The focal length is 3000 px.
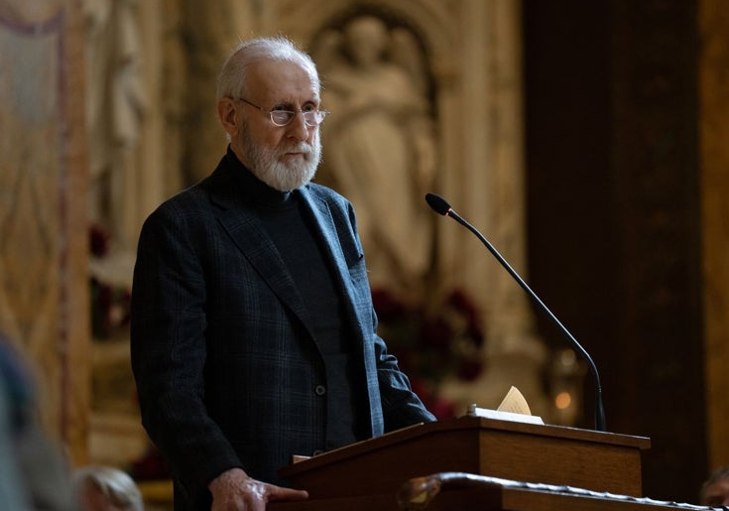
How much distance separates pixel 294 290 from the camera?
6469 mm

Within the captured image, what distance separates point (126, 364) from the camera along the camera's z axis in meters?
15.5

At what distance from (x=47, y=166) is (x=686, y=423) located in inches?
266

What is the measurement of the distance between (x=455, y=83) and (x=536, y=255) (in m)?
1.26

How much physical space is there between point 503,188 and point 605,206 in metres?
0.85

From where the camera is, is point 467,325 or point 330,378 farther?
point 467,325

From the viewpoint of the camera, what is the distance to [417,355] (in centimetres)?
1772

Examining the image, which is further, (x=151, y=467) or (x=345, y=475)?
(x=151, y=467)

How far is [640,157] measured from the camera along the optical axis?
1806cm

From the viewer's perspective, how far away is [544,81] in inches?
786

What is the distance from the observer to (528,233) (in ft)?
65.2

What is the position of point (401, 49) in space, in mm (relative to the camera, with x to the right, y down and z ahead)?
(238, -1339, 19469)

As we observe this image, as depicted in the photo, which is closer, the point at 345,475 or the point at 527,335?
the point at 345,475

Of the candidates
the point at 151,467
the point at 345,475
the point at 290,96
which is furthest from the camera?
the point at 151,467

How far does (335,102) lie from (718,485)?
10.9 m

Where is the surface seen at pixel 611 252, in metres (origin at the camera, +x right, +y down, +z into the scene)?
(1.52, -0.02, 18.41)

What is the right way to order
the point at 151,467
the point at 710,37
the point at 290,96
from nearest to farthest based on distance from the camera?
the point at 290,96
the point at 151,467
the point at 710,37

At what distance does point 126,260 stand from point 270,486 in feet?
33.8

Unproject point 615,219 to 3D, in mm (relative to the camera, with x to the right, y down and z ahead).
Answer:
(1532, -218, 18313)

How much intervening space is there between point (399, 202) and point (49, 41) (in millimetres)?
7925

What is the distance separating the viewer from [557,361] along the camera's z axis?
18.4 metres

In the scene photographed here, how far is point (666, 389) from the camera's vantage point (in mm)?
17392

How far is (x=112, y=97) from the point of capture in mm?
16187
